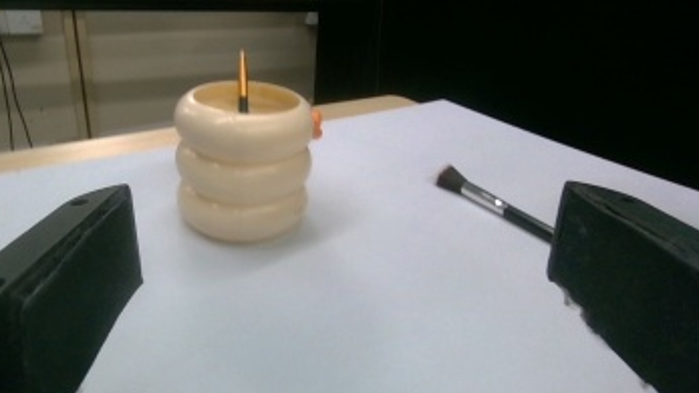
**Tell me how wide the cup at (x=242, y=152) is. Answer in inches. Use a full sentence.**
To fit around the cup at (x=242, y=152), the fingers should spread 3.8 inches.

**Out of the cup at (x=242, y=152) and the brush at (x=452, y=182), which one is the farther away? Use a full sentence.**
From the camera's viewpoint, the farther of the cup at (x=242, y=152) and the brush at (x=452, y=182) is the brush.

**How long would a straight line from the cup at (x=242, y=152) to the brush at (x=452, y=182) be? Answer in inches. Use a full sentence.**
The cup at (x=242, y=152) and the brush at (x=452, y=182) are 9.2 inches apart.

